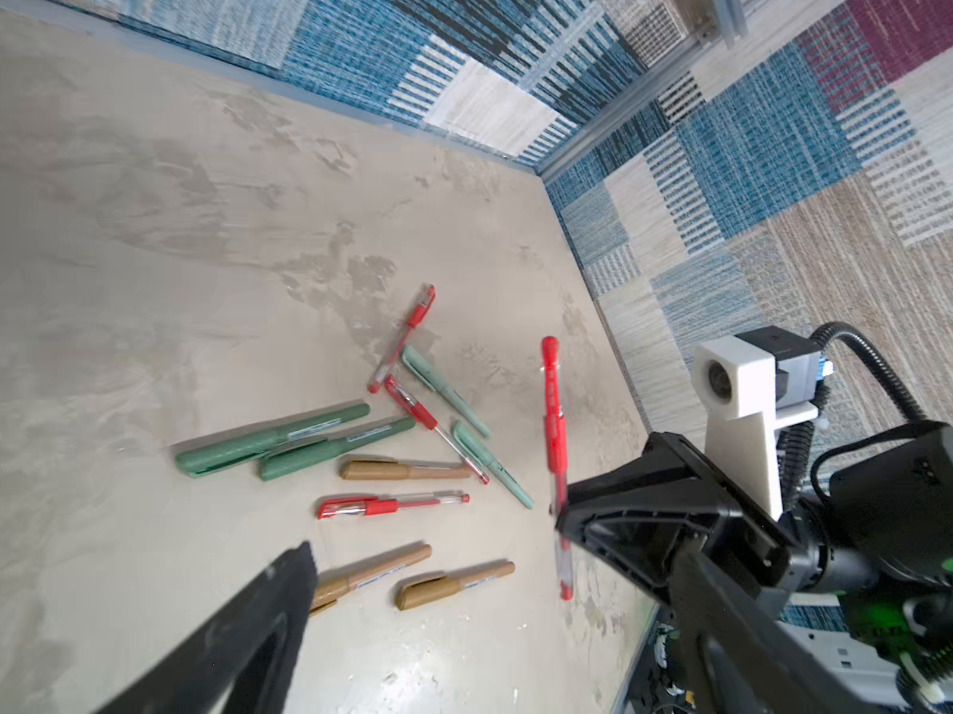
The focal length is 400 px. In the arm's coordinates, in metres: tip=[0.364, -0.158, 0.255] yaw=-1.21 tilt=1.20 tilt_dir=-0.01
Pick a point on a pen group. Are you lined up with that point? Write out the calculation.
Pen group: at (286, 447)
Spot straight below the gripper: (211, 613)
Gap right in the picture ≈ 0.015 m
Gap up in the picture ≈ 0.098 m
Picture right, in the arm's axes = (cos(yaw), sin(yaw)) = (cos(-1.21), sin(-1.21)) = (0.353, -0.936)
Picture up, in the arm's axes = (-sin(yaw), cos(yaw)) = (0.936, 0.353)
Move = gap right · picture right + gap up · picture up = 0.015 · (0.353, -0.936) + 0.098 · (0.936, 0.353) = (0.097, 0.021) m
Goal = tip + move = (0.364, -0.158) + (0.097, 0.021) = (0.461, -0.137) m
Length of the move = √(0.097² + 0.021²) = 0.099 m
Lined up (within 0.02 m)? 0.099 ≥ 0.02, so no
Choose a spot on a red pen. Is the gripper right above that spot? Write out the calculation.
Red pen: at (426, 298)
Spot straight below the gripper: (211, 613)
Gap right in the picture ≈ 0.119 m
Gap up in the picture ≈ 0.289 m
Picture right, in the arm's axes = (cos(yaw), sin(yaw)) = (cos(-1.21), sin(-1.21)) = (0.353, -0.936)
Picture up, in the arm's axes = (-sin(yaw), cos(yaw)) = (0.936, 0.353)
Move = gap right · picture right + gap up · picture up = 0.119 · (0.353, -0.936) + 0.289 · (0.936, 0.353) = (0.313, -0.009) m
Goal = tip + move = (0.364, -0.158) + (0.313, -0.009) = (0.677, -0.167) m
Length of the move = √(0.313² + (-0.009)²) = 0.313 m
Lined up (within 0.02 m)? 0.313 ≥ 0.02, so no
